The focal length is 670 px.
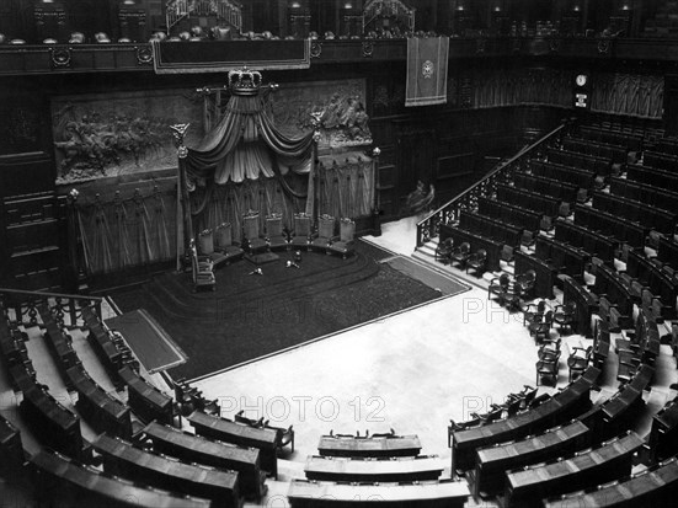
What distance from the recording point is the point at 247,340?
17.8m

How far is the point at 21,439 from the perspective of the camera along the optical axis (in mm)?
11758

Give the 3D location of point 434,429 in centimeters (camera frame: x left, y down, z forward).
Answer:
(-199, 365, 1399)

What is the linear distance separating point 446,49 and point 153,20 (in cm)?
1101

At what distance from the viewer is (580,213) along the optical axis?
21.4 m

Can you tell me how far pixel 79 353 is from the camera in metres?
16.5

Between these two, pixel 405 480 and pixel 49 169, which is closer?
pixel 405 480

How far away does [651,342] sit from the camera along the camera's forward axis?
14.5 metres

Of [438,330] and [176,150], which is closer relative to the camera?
[438,330]

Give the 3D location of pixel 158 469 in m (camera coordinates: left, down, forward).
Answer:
(2.90, 3.45, 10.78)

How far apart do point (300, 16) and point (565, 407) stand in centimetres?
1639

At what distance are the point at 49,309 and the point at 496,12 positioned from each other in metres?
21.0

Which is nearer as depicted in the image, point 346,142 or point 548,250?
point 548,250

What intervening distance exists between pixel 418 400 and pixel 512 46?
17.7 metres

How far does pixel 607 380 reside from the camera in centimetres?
1478

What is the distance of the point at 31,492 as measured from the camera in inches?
421

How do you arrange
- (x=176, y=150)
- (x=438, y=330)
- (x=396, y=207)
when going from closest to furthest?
(x=438, y=330) → (x=176, y=150) → (x=396, y=207)

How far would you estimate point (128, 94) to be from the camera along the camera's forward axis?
2037 cm

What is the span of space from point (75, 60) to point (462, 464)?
576 inches

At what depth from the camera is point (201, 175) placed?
21847mm

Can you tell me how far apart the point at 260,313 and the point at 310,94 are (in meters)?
8.91

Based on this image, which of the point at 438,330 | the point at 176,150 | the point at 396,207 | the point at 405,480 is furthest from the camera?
the point at 396,207

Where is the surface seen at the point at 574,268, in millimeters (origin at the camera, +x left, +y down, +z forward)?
(-6886, 432, 19753)
